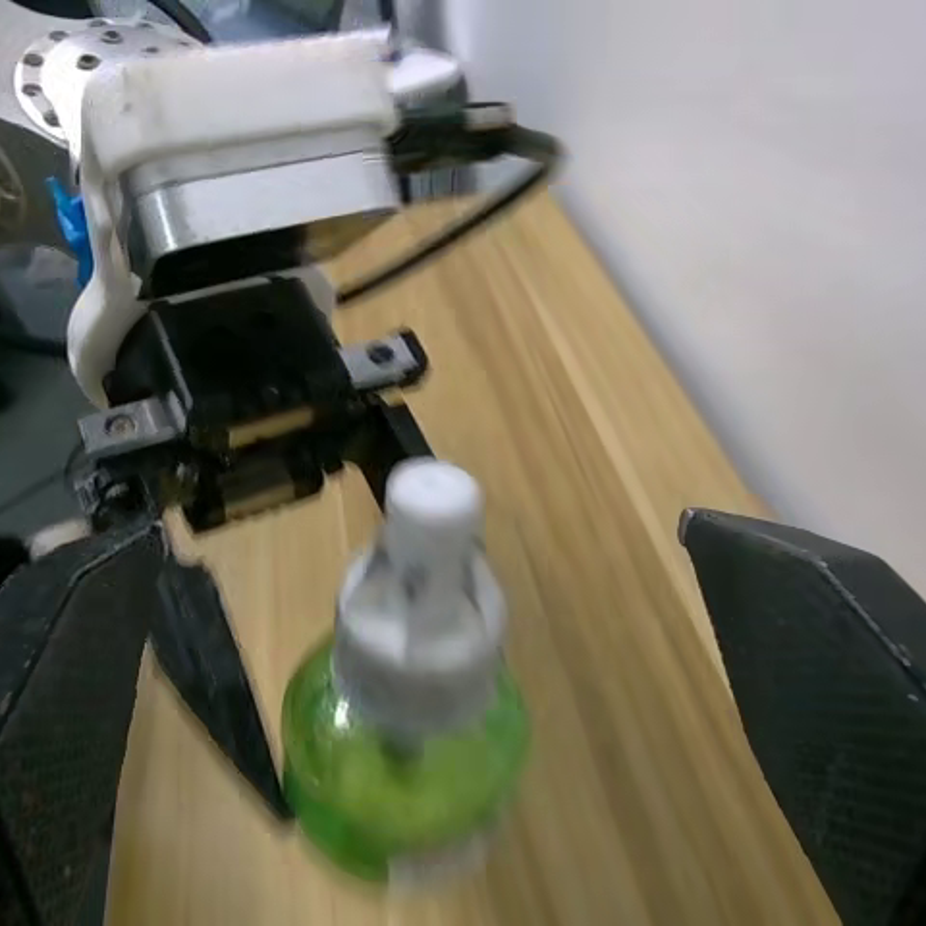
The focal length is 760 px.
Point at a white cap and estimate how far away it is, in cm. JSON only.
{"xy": [421, 606], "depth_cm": 11.9}
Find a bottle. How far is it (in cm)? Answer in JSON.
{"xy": [355, 734], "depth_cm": 13.0}
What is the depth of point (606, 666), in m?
0.294
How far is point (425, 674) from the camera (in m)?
0.121
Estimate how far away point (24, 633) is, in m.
0.069
